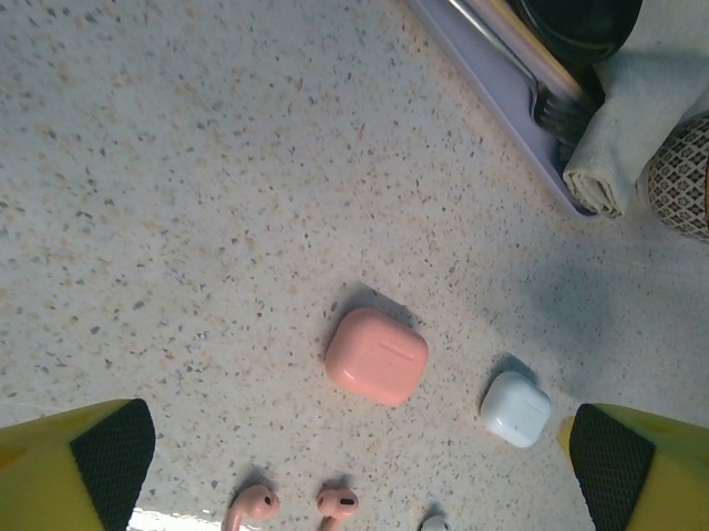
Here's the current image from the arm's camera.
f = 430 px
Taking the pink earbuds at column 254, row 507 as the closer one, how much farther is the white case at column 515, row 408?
roughly 8.9 cm

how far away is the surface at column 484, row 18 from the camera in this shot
roughly 25.0 cm

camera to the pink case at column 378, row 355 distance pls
roughly 22.5 cm

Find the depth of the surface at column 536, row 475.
roughly 34.7 cm

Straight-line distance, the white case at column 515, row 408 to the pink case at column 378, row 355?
roughly 13.4 cm

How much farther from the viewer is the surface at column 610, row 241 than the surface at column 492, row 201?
roughly 7.8 cm

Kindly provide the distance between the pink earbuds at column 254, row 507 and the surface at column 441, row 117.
roughly 23.3 cm

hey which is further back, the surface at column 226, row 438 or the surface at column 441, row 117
the surface at column 441, row 117

